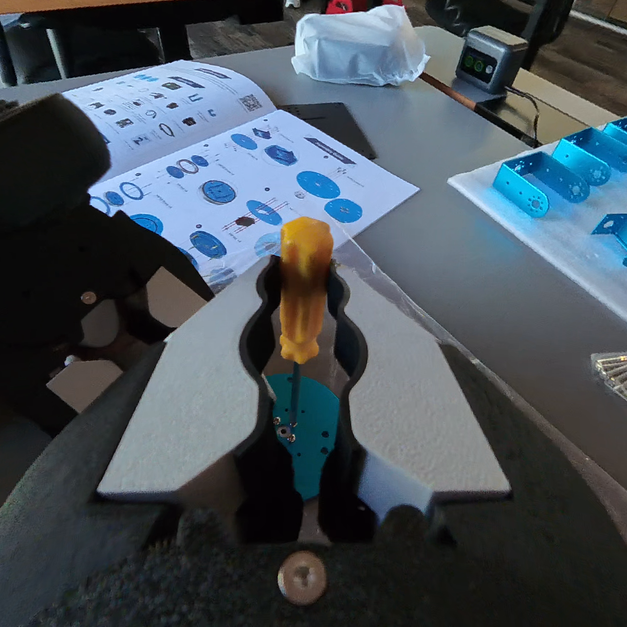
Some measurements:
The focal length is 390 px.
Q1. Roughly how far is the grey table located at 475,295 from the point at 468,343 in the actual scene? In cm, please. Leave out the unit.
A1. 5.0

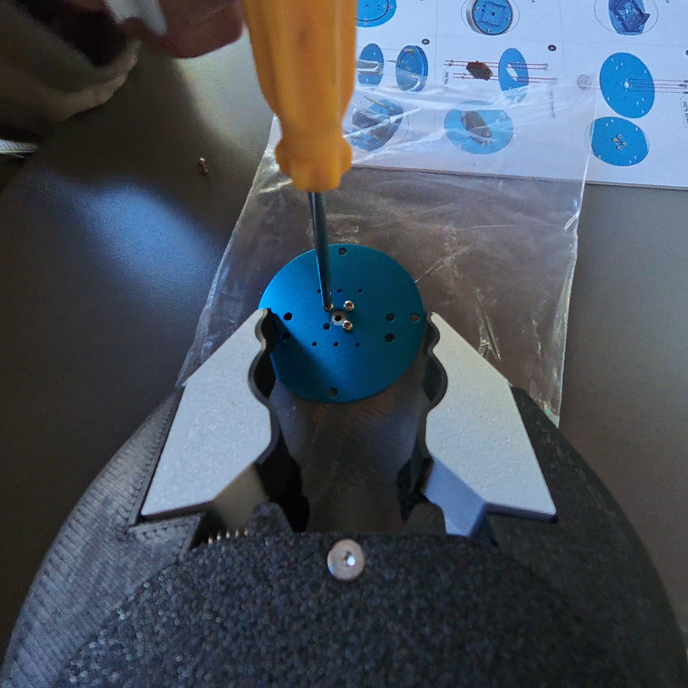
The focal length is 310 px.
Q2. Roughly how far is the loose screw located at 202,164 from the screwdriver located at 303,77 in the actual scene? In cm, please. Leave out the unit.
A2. 15.5

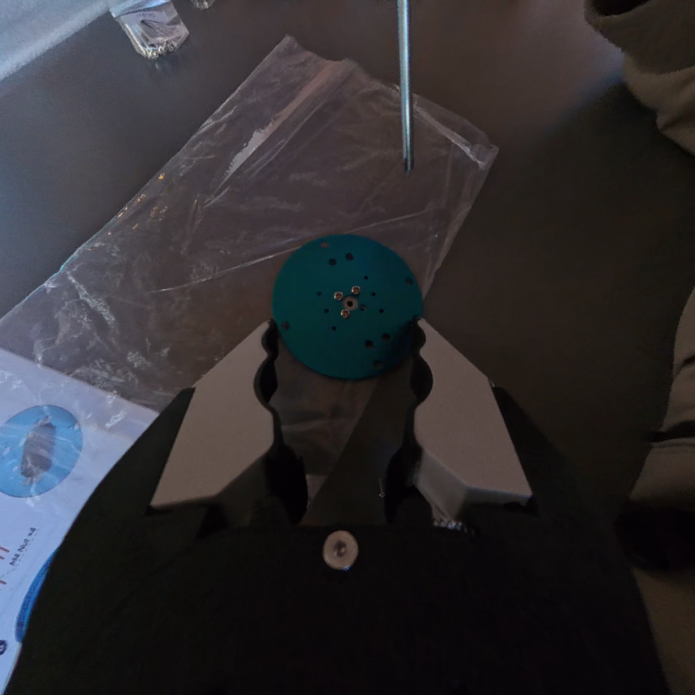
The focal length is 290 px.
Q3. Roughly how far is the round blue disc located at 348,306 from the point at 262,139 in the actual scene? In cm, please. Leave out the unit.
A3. 12.9

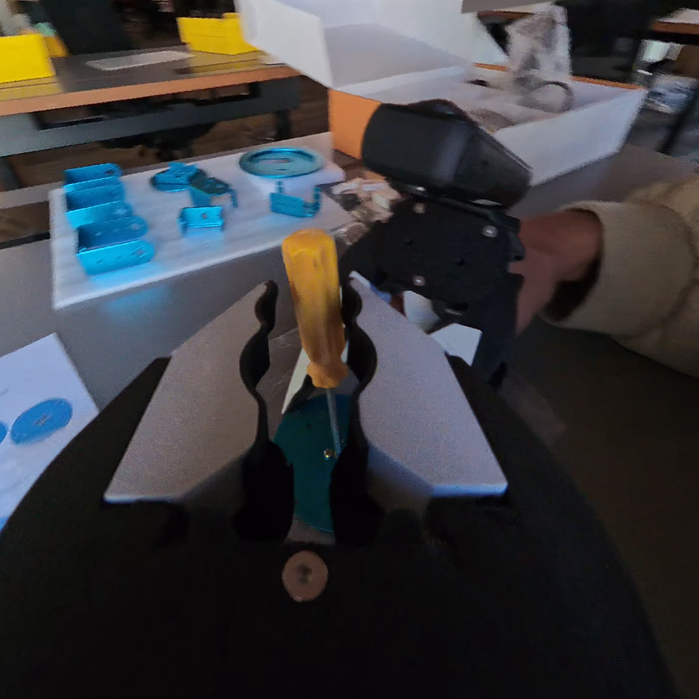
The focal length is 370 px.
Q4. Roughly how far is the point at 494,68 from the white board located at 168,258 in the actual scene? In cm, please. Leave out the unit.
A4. 67.2

